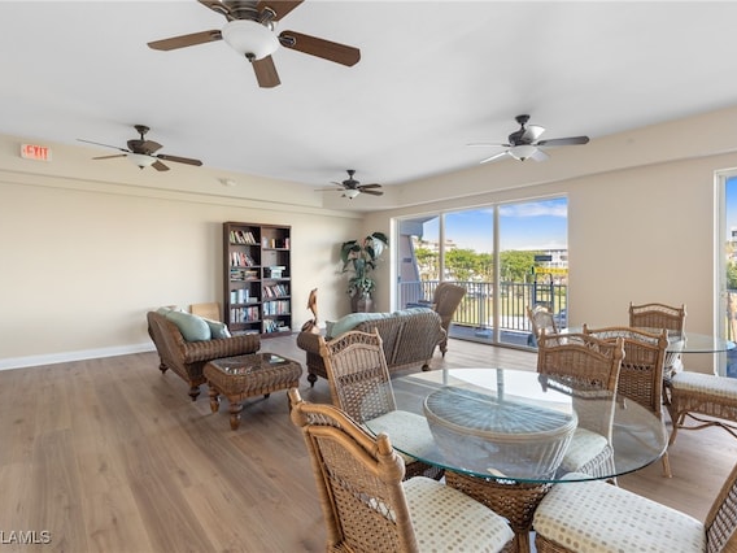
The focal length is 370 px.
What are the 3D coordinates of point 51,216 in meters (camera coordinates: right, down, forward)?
(-4.28, -0.81, 5.11)

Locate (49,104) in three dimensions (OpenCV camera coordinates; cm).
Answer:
(-314, -170, 374)

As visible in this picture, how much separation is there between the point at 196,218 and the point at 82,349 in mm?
2520

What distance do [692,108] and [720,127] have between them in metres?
0.39

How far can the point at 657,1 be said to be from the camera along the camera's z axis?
2238mm

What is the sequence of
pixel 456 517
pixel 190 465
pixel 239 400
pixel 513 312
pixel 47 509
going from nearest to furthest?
pixel 456 517 < pixel 47 509 < pixel 190 465 < pixel 239 400 < pixel 513 312

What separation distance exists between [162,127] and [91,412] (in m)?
3.10

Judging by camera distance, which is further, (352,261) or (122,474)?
(352,261)

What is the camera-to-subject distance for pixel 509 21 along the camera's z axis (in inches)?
95.4

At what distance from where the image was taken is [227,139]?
15.7ft

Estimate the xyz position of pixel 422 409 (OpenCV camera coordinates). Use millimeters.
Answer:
(284, 698, 1943)

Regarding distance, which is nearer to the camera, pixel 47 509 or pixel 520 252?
pixel 47 509

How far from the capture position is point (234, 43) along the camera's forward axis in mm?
2028

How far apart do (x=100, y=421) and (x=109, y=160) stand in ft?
12.4

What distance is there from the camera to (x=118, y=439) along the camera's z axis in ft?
9.50

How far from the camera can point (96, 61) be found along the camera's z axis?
293 cm

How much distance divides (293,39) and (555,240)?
190 inches

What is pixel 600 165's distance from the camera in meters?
4.73

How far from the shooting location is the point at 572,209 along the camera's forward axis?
17.0 ft

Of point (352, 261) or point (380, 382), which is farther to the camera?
point (352, 261)

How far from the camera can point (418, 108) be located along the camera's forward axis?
12.3 ft

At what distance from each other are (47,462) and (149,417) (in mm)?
780

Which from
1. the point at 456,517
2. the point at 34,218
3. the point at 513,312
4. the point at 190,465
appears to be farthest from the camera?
the point at 513,312
